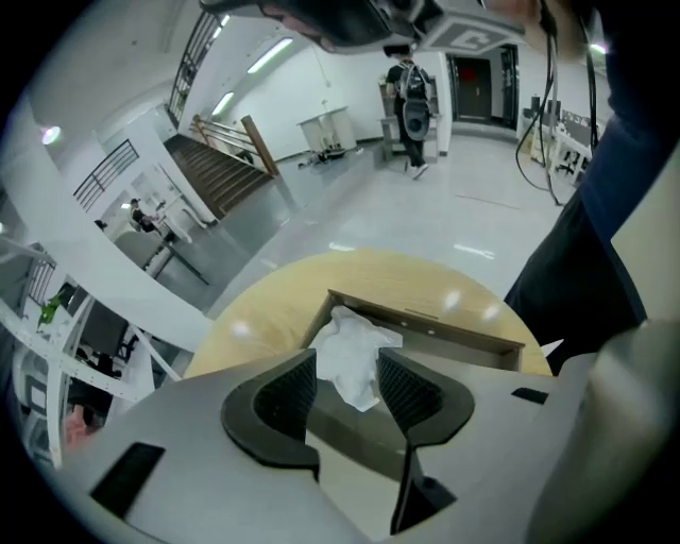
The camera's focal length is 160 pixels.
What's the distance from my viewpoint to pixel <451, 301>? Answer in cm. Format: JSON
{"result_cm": 19.2}

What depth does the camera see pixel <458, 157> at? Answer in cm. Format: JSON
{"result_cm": 191.8}

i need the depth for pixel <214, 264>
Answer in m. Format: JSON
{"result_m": 1.355}

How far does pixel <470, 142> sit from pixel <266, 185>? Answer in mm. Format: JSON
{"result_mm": 4167}

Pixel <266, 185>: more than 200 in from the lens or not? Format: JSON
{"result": false}

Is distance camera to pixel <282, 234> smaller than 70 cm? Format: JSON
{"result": false}

